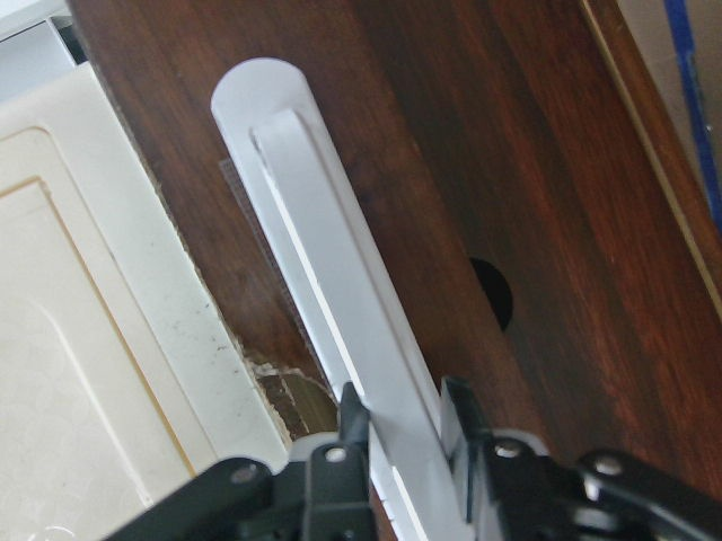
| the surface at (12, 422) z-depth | 8.2 inches |
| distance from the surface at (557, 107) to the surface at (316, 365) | 5.8 inches |
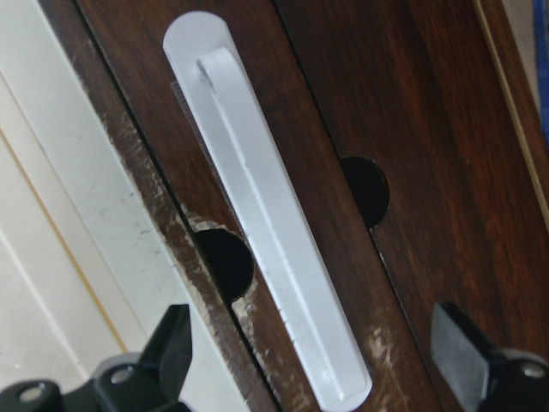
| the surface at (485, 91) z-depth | 8.2 inches |
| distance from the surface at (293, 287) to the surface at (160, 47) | 4.6 inches |
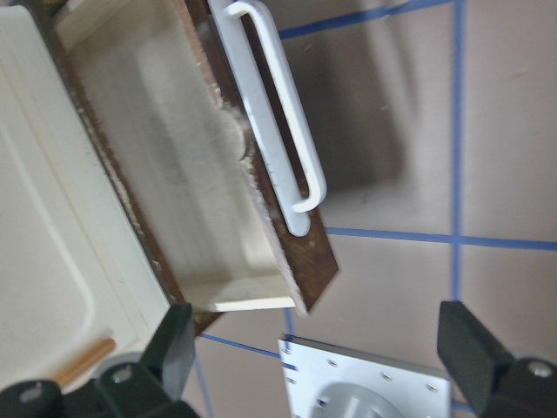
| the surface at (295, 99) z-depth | 12.2 inches |
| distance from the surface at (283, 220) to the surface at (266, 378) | 18.8 inches |
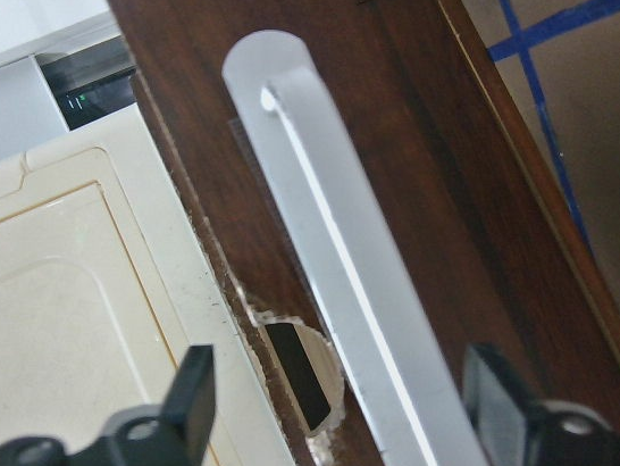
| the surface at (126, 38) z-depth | 6.6 inches |
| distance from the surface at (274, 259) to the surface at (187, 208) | 5.7 inches |
